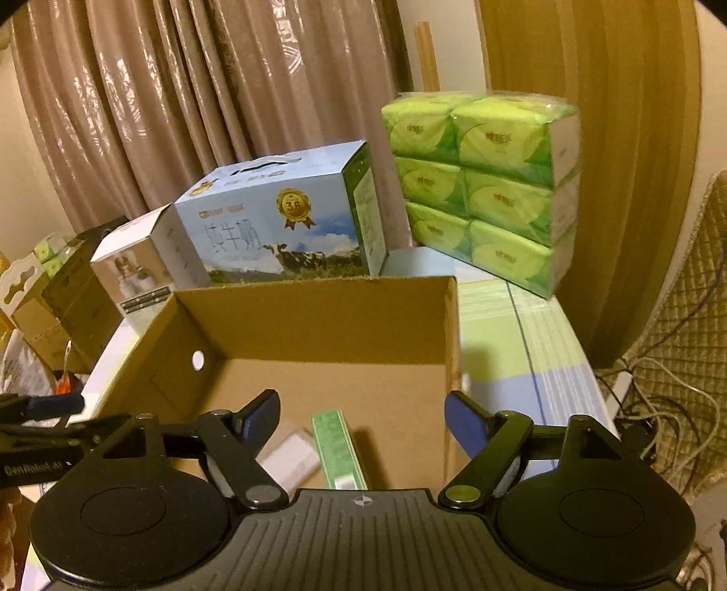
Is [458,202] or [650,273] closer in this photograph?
[458,202]

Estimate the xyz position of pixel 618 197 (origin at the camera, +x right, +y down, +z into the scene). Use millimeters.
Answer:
(477, -221, 477)

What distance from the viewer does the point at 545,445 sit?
0.08 metres

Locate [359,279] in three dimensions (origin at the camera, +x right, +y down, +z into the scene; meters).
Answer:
(-0.005, -0.033, 0.315)

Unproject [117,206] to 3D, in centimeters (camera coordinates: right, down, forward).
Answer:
(-121.1, -53.2, 128.0)

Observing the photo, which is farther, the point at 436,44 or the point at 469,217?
the point at 436,44

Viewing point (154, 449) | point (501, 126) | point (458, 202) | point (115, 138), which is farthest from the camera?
point (115, 138)

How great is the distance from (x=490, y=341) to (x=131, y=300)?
55.5 centimetres

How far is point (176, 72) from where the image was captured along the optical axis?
0.91 meters

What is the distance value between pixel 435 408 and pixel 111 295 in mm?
533

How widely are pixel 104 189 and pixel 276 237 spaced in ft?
5.02

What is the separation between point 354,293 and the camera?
328 millimetres

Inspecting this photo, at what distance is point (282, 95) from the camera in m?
1.05

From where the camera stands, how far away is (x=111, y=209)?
4.350 feet

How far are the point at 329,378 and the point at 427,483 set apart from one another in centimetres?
17.5

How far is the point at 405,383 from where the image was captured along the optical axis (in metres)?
0.38

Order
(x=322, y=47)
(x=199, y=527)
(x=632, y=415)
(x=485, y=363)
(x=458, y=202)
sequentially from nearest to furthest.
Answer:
(x=199, y=527)
(x=485, y=363)
(x=458, y=202)
(x=632, y=415)
(x=322, y=47)

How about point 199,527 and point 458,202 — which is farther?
point 458,202

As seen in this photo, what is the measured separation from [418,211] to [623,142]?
0.41 m

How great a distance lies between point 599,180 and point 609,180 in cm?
2.7

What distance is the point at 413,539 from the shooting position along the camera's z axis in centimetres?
4.6

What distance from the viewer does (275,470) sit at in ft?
1.07

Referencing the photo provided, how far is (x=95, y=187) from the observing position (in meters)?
1.24
